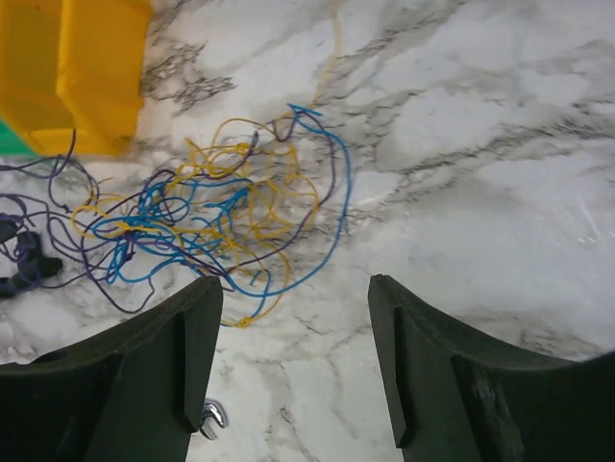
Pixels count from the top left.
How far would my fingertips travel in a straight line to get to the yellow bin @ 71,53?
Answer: Approximately 0.288 metres.
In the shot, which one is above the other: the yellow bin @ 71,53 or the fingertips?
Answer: The yellow bin @ 71,53.
